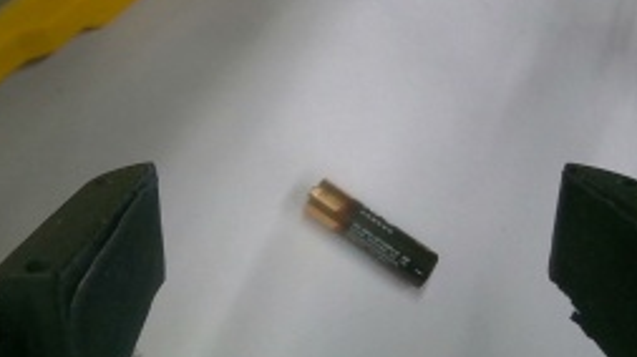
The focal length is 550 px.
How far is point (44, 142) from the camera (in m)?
0.192
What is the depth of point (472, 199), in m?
0.219
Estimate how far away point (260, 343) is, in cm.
17.7
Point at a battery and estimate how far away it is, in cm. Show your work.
Position in the image: (336, 209)
Edges: (310, 193), (429, 272)
Span in the image = √((429 - 310)² + (272 - 193)²) = 143 px
True span ≈ 4.9 cm
Distance = focal length × true span / span in the image = 550 × 4.9 / 143 = 18.8 cm
